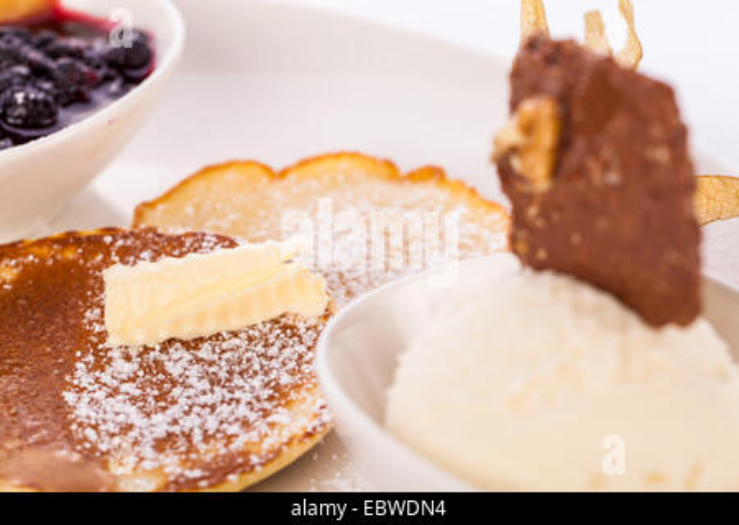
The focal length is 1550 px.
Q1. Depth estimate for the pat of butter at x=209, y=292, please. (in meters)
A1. 0.328 meters or so.

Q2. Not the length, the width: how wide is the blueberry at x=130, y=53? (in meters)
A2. About 0.012 meters, judging by the image.

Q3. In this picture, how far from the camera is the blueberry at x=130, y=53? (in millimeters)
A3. 400 millimeters, roughly.

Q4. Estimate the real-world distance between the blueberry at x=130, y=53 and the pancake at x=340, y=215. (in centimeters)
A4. It's about 7.1 centimeters.

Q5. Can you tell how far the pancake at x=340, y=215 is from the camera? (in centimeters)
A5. Close to 38.3 centimeters.

